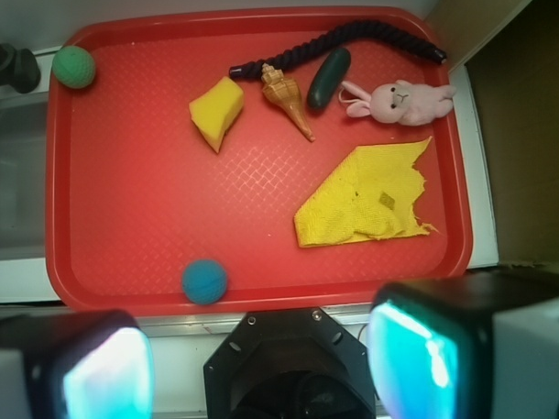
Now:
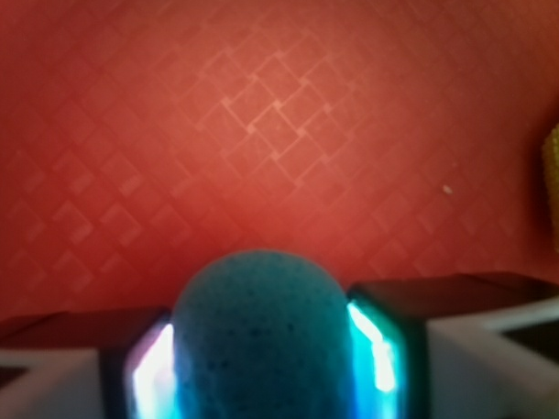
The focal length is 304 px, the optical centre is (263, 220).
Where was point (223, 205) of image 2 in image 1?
[214, 245]
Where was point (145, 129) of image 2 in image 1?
[194, 229]
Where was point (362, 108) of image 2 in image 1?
[246, 218]
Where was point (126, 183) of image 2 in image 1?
[190, 242]
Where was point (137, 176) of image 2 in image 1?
[193, 240]
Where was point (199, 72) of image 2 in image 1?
[206, 214]
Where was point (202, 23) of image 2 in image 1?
[205, 202]
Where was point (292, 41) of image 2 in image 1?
[227, 204]
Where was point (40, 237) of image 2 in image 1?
[170, 257]
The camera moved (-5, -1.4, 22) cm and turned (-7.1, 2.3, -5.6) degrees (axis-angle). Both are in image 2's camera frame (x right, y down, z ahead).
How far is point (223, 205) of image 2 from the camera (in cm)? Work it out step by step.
Same point in image 1: (214, 245)
Lens distortion: small
Without the rotation = (214, 245) rotated by (7.1, -2.3, 5.6) degrees = (201, 202)
Parallax in x = 201 − 223 = -22 px
Pixels from centre = 201 − 263 = -62 px
Depth = (focal length × move right − pixels from centre × move ahead) ÷ parallax = (304 × (-5) − (-62) × 22) ÷ (-22) = (-1520 − (-1364)) ÷ (-22) = -156 ÷ (-22) = 7.1 cm
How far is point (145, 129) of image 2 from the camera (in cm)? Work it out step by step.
Same point in image 1: (194, 229)
Lens distortion: small
Without the rotation = (194, 229) rotated by (7.1, -2.3, 5.6) degrees = (182, 184)
Parallax in y = 184 − 129 = 55 px
Pixels from centre = 184 − 220 = -36 px
Depth = (focal length × move down − pixels from centre × move ahead) ÷ parallax = (304 × (-1.4) − (-36) × 22) ÷ 55 = (-425.6 − (-792)) ÷ 55 = 366.4 ÷ 55 = 6.7 cm
